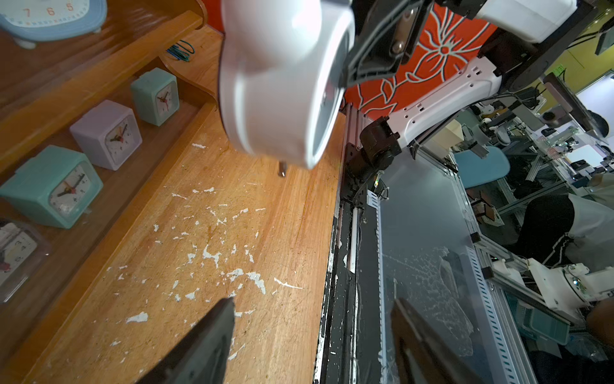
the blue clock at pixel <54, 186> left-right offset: 243 mm left.
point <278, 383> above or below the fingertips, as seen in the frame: Below.
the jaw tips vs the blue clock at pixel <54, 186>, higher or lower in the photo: Lower.
